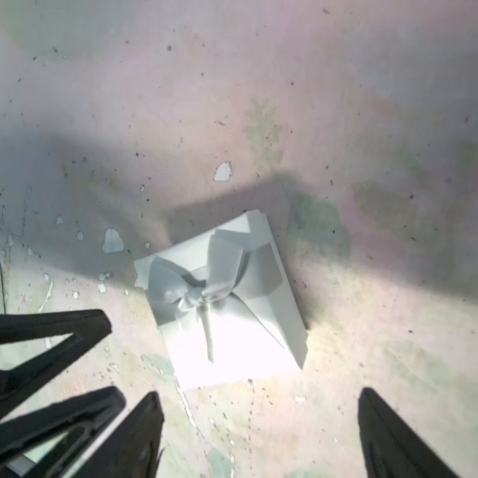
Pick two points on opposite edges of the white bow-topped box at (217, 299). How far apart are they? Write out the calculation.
Physical size ~ 7.0 cm
Opposite edges: (195, 236), (245, 379)
Size in pixels = sqrt((245 - 195)**2 + (379 - 236)**2) = 151 px
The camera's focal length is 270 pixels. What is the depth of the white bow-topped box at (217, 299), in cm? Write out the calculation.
Distance from the camera = focal length * physical size / size in pixels = 270 * 7.0 / 151 = 12.5 cm
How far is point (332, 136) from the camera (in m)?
0.134
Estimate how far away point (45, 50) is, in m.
0.187
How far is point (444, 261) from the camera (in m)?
0.126
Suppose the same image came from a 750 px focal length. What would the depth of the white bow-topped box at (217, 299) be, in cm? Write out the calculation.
Distance from the camera = focal length * physical size / size in pixels = 750 * 7.0 / 151 = 34.8 cm
